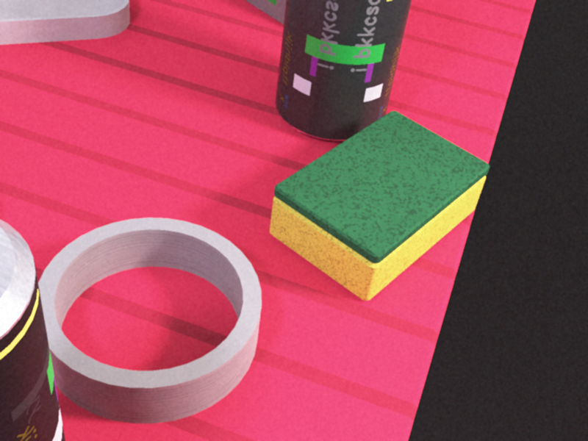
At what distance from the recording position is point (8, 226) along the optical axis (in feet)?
0.638

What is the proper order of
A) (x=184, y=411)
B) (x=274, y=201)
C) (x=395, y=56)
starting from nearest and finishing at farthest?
(x=184, y=411)
(x=274, y=201)
(x=395, y=56)

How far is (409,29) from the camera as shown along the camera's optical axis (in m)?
0.554

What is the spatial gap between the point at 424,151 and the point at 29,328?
0.848 feet

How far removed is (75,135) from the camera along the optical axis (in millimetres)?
430

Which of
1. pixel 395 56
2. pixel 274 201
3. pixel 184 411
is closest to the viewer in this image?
pixel 184 411

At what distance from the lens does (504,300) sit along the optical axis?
157.1cm

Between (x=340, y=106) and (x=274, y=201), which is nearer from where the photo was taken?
(x=274, y=201)

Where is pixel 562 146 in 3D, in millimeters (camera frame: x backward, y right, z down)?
(-1975, 673, -185)

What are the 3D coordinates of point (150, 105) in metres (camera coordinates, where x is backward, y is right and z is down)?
(-0.457, -0.083, -0.067)

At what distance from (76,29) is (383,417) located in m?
0.316

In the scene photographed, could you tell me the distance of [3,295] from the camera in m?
0.175

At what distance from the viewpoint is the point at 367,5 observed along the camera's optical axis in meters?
0.387

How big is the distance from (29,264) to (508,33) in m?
0.459

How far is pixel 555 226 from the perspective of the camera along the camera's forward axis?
5.739 feet

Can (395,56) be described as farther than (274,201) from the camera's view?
Yes

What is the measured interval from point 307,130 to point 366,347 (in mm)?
147

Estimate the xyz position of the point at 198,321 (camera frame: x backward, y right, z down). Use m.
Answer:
(-0.345, -0.042, 0.044)

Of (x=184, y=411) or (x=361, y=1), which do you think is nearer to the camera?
(x=184, y=411)

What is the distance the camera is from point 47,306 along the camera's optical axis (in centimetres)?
31.2

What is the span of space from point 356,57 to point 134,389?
0.684 ft

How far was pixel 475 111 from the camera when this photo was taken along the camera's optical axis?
488 millimetres

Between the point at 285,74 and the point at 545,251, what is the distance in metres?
1.371
